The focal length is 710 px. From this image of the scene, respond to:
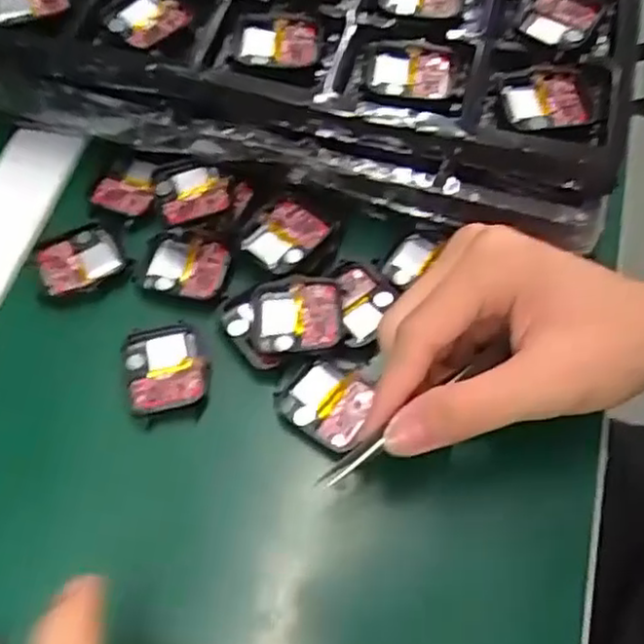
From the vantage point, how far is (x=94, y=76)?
339mm

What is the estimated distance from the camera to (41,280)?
34.7 cm

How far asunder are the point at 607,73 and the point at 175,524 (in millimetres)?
319

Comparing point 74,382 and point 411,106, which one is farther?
point 74,382

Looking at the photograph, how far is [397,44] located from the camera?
348mm

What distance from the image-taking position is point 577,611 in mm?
332

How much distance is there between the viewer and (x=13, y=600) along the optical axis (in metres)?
0.36

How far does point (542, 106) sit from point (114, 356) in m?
0.24

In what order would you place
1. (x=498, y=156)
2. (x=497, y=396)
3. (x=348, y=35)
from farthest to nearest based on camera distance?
(x=348, y=35) > (x=498, y=156) > (x=497, y=396)

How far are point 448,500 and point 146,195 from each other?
21.9 centimetres

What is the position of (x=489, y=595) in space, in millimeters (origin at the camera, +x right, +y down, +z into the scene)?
(80, 131, 338)

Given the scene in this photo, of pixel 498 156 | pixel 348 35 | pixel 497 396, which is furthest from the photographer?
pixel 348 35

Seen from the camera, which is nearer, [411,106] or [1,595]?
[411,106]

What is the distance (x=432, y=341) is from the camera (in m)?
0.28

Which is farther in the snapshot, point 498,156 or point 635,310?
point 498,156

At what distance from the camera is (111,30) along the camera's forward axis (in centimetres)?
35.2

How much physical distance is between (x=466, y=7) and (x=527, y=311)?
188 millimetres

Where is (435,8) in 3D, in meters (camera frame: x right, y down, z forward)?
(0.059, -0.162, 0.365)

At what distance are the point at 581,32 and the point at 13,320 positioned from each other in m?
0.32

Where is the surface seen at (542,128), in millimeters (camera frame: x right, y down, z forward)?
(102, -90, 327)

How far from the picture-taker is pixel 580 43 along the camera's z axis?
35.0 centimetres

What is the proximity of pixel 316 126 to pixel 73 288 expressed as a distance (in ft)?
0.47

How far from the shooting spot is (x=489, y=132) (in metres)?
0.32
